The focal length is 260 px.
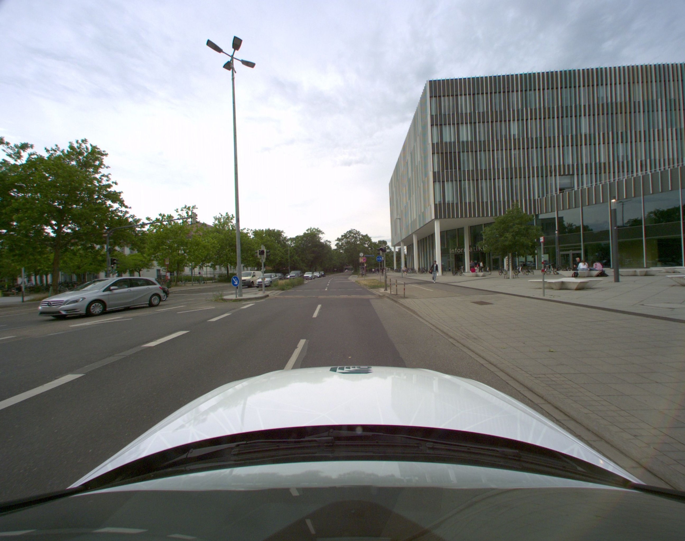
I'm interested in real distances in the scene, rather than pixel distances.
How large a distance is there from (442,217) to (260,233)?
4169cm

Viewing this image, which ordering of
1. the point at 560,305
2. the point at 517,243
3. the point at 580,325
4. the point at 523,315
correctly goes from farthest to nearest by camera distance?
the point at 517,243 > the point at 560,305 > the point at 523,315 > the point at 580,325

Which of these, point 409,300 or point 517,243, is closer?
point 409,300

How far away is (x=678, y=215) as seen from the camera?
1015 inches

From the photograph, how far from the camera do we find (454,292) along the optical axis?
13658mm

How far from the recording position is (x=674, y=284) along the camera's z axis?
1072 centimetres

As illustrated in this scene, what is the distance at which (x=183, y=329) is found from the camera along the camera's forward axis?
7.26 m

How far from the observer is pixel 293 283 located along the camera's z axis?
2576 centimetres

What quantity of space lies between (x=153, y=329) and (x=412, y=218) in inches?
1874

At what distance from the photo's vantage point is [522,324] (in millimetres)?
6192

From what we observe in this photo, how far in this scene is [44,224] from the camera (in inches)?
707

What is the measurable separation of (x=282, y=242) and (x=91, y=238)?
54.8 metres

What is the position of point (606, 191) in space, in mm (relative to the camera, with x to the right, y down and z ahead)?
(30476, -8956, 30095)

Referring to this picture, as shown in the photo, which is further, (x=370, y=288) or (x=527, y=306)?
(x=370, y=288)

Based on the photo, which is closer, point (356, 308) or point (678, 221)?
point (356, 308)

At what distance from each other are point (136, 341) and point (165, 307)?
7.44 m

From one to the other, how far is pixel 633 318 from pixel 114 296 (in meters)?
17.2

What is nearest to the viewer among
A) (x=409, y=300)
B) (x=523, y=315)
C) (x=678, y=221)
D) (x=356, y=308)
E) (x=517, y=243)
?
(x=523, y=315)

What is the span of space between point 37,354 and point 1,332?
5.23 metres

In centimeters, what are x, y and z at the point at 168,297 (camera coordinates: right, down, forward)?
(-961, 152, 1375)

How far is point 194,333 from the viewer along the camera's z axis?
263 inches

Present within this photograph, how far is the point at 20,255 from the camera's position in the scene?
19772mm

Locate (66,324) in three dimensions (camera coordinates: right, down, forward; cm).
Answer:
(-949, 185, 867)
